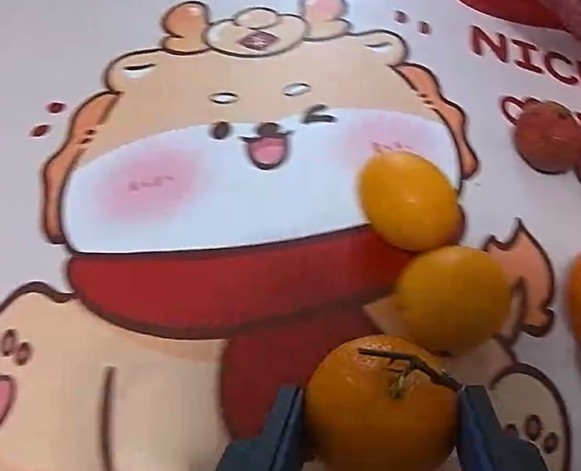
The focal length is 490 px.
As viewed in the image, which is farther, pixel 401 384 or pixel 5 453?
pixel 5 453

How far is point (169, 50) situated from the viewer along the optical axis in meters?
0.22

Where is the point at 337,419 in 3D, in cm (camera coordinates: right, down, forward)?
(1.0, 4.1, 10.3)

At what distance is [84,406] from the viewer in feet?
0.44

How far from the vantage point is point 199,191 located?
178 mm

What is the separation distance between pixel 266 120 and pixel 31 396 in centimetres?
13.8

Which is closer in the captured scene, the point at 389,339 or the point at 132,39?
the point at 389,339

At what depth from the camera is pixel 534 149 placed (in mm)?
186

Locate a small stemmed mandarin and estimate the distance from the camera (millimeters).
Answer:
(381, 414), 100 millimeters

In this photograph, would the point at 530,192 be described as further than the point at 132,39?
No

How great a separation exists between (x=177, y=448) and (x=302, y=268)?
0.234ft

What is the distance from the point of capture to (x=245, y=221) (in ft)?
0.56

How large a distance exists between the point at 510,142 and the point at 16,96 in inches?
9.33

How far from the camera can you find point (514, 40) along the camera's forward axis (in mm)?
253

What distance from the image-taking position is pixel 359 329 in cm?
15.2

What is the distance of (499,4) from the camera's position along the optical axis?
27.7 cm

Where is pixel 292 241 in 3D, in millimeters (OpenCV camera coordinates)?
(1, 2, 168)

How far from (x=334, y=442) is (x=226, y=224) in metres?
0.09
